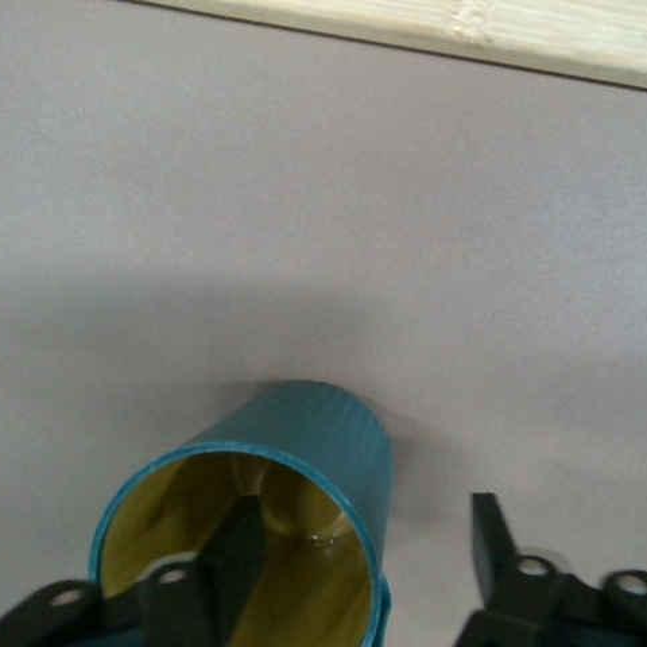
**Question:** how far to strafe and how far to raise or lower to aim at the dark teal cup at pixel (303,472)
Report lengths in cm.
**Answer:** Slide 1.5 centimeters left and 2.4 centimeters up.

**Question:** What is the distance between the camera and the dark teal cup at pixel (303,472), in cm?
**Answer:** 13.7 centimeters, roughly.

